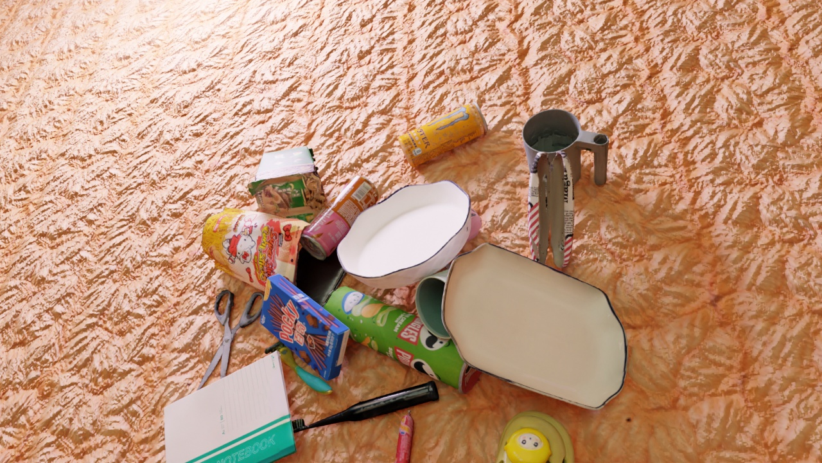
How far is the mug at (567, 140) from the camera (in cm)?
88.0
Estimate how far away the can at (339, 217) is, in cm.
95.7
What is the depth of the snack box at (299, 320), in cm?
85.1
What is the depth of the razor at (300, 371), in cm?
85.5
